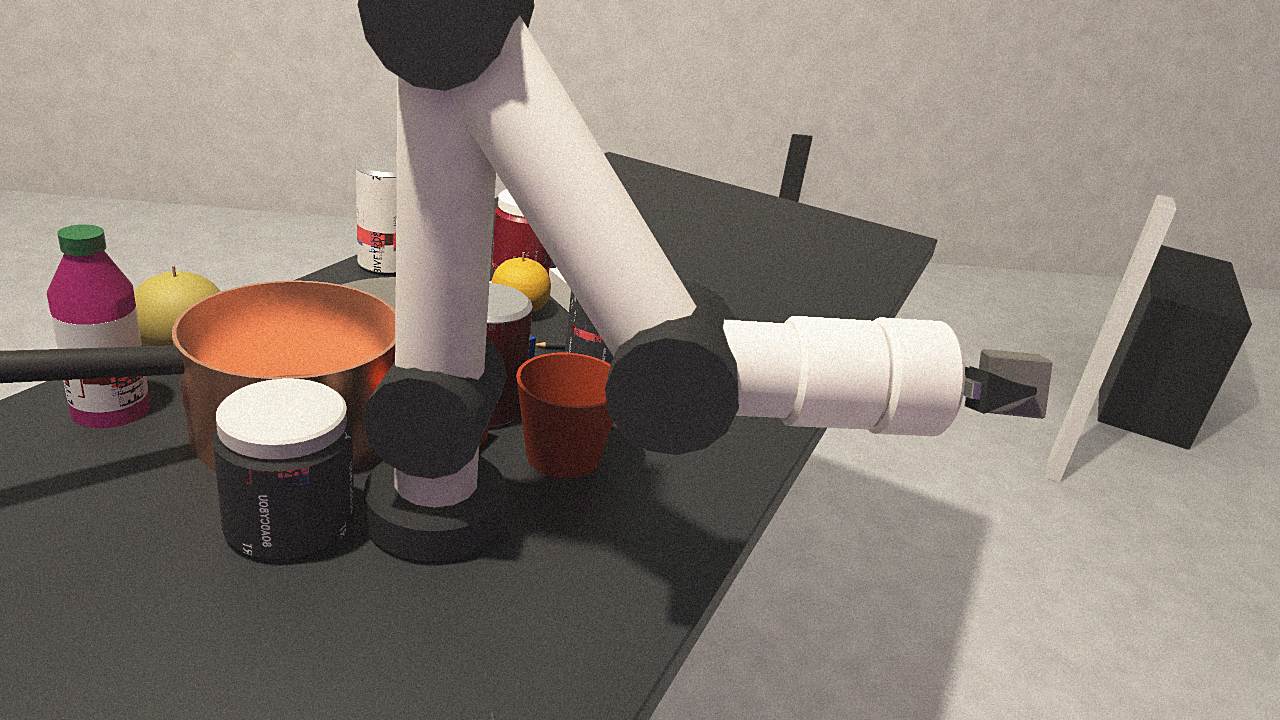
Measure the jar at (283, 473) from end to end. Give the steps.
Physical size ≈ 12.2 cm
Edge pixels: (281, 379), (285, 558)
Size in pixels = √((285 - 281)² + (558 - 379)²) = 179 px
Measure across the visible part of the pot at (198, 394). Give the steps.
Physical size ≈ 13.1 cm
Edge pixels: (198, 301), (198, 458)
Size in pixels = 458 - 301 = 157 px
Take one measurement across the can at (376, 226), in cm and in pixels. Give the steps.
Physical size ≈ 13.1 cm
Edge pixels: (376, 156), (376, 273)
Size in pixels = 273 - 156 = 117 px
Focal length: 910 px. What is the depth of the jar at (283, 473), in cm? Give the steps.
Distance = focal length · physical size / size in pixels = 910 · 12.2 / 179 = 62.0 cm
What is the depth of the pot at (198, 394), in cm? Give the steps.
Distance = focal length · physical size / size in pixels = 910 · 13.1 / 157 = 75.9 cm
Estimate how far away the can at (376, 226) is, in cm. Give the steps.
Distance = focal length · physical size / size in pixels = 910 · 13.1 / 117 = 101.9 cm
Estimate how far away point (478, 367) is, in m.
0.609
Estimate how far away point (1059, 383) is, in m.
3.067
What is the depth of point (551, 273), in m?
1.045
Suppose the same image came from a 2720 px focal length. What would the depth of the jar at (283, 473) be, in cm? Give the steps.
Distance = focal length · physical size / size in pixels = 2720 · 12.2 / 179 = 185.4 cm
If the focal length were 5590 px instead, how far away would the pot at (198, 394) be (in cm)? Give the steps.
Distance = focal length · physical size / size in pixels = 5590 · 13.1 / 157 = 466.4 cm
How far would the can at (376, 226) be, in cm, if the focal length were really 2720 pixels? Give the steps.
Distance = focal length · physical size / size in pixels = 2720 · 13.1 / 117 = 304.5 cm
